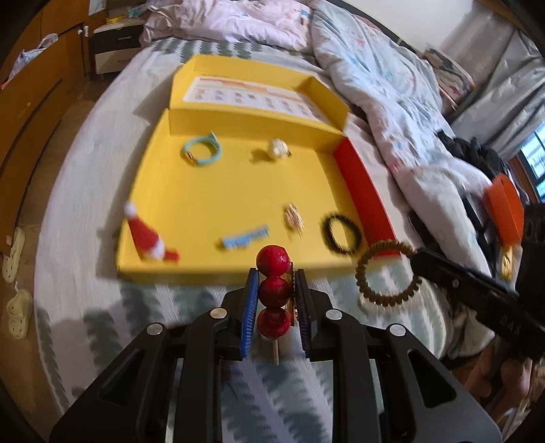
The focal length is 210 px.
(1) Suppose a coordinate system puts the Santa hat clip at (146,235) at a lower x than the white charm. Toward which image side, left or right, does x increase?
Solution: right
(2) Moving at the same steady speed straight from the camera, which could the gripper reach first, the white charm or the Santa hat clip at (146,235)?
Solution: the Santa hat clip
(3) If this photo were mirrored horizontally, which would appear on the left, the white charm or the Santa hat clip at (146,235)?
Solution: the white charm
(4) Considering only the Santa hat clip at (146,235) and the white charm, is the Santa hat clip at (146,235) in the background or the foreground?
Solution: the foreground
